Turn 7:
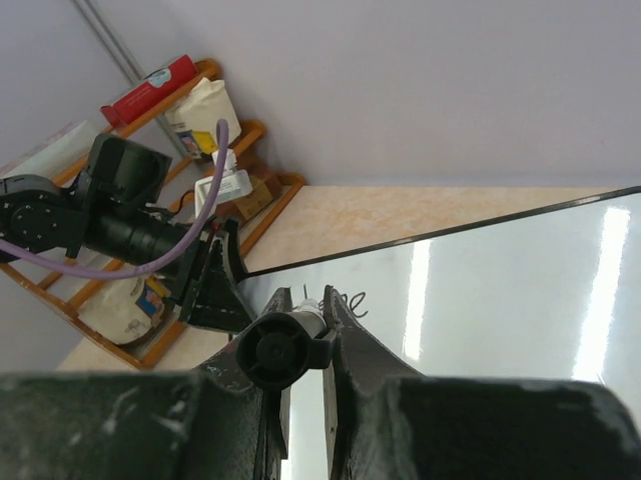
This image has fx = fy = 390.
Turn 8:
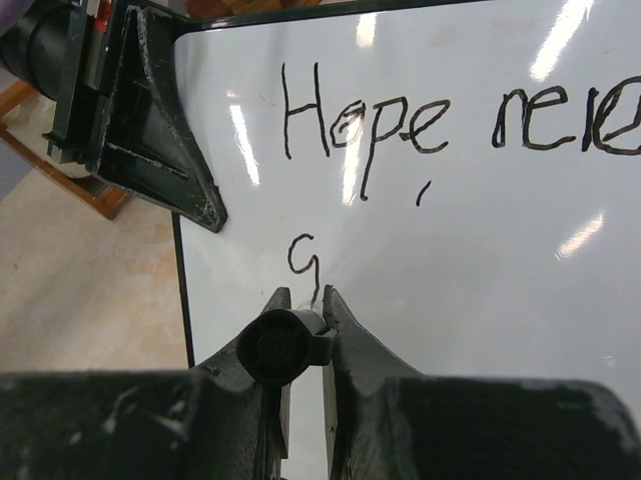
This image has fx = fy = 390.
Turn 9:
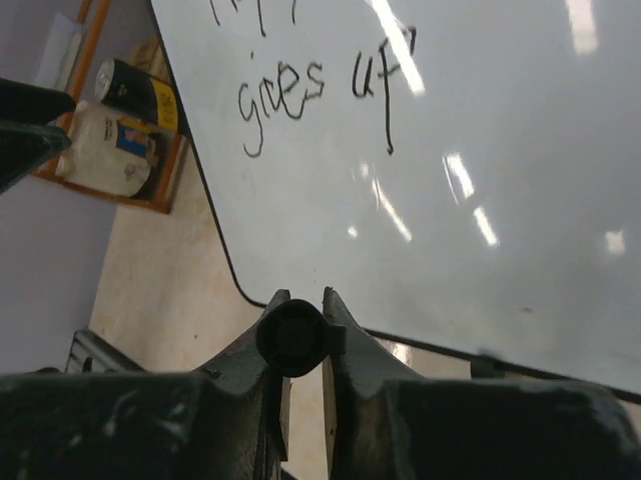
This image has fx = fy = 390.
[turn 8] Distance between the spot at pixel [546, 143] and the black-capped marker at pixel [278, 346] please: 0.147 metres
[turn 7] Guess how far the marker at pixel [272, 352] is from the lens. 0.082 metres
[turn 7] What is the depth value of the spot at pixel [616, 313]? 0.252 metres
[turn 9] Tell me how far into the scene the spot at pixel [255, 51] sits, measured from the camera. 0.249 metres
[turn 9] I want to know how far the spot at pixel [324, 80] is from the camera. 0.223 metres
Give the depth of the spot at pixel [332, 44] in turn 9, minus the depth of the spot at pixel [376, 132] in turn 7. -0.494 metres
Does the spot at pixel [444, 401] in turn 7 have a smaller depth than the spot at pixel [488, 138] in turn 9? yes
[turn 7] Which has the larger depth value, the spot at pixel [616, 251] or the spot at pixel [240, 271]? the spot at pixel [240, 271]
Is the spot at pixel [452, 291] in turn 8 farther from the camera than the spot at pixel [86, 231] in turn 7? no
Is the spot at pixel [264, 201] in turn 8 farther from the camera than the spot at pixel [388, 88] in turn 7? no
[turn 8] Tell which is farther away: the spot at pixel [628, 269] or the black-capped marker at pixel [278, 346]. the spot at pixel [628, 269]
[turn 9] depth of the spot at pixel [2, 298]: 0.691 metres
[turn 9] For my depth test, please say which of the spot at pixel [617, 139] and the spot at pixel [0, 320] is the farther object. the spot at pixel [0, 320]
